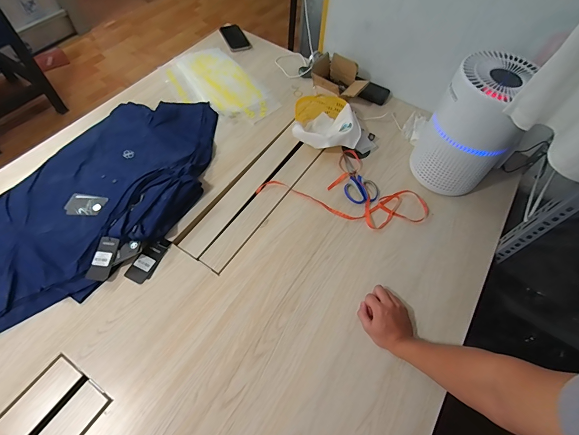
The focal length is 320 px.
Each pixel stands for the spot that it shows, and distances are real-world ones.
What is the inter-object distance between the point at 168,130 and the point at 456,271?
2.832 ft

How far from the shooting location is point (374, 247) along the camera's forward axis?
0.787 metres

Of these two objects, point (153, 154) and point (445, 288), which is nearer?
point (445, 288)

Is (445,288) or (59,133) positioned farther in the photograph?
(59,133)

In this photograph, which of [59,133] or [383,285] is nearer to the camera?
[383,285]

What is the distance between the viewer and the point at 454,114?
73.9 centimetres

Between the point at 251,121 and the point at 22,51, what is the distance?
150.5cm

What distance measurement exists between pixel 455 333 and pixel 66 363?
79.0 centimetres

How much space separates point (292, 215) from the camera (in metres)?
0.821

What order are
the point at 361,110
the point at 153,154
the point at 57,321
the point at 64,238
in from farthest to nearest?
the point at 361,110
the point at 153,154
the point at 64,238
the point at 57,321

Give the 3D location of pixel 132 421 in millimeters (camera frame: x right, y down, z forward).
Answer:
(-285, 370, 576)

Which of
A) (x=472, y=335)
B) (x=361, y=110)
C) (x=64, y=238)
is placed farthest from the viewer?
(x=472, y=335)

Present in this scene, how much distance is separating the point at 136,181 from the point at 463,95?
30.49 inches

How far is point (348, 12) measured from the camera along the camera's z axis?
1.092 metres

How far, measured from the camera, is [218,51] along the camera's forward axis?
3.851 feet

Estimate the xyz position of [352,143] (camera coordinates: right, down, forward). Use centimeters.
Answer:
(18.2, -21.2, 91.6)

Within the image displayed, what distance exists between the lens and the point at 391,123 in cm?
101.3

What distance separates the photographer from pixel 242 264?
74.3cm

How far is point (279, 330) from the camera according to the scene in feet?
2.203

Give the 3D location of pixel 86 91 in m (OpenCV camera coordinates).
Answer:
(-1.330, -0.822, 2.077)

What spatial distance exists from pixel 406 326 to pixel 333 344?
0.155 metres

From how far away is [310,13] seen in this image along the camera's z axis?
1.263 meters

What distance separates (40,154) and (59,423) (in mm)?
682
